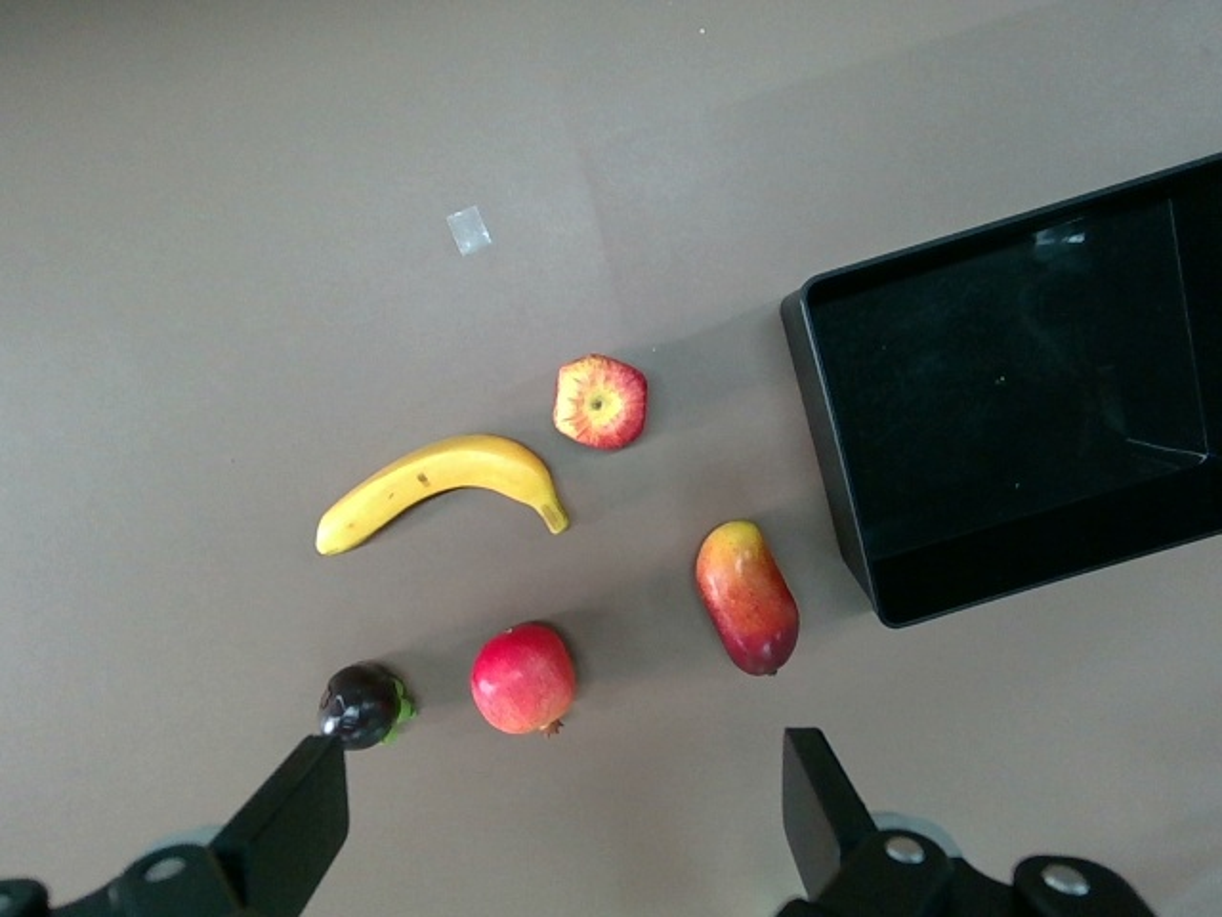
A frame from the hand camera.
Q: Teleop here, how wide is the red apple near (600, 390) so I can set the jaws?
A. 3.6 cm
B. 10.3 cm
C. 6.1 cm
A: C
